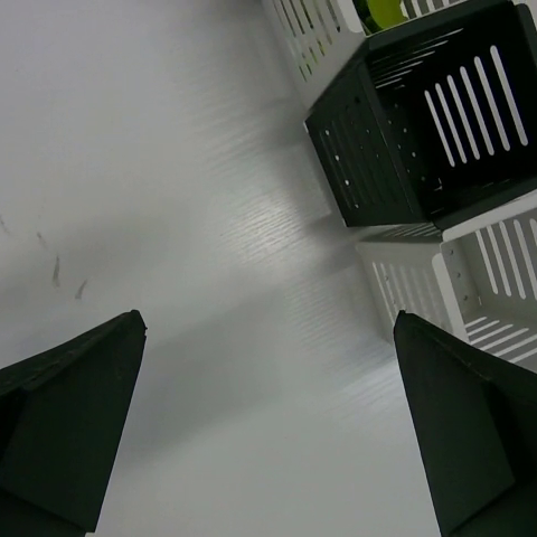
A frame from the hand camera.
Query: If the camera-carrying gripper advances 0.2 meters, do the fingertips travel past the point even with the white bin at (515, 280)? True or false?
Result: True
Query: Which side of the gripper jaws is the black bin at (437, 128) on in the image, right or left?
Result: right
Query: To reach the black bin at (437, 128), which vertical direction in the picture must the white bin at (515, 280) travel?
Result: up
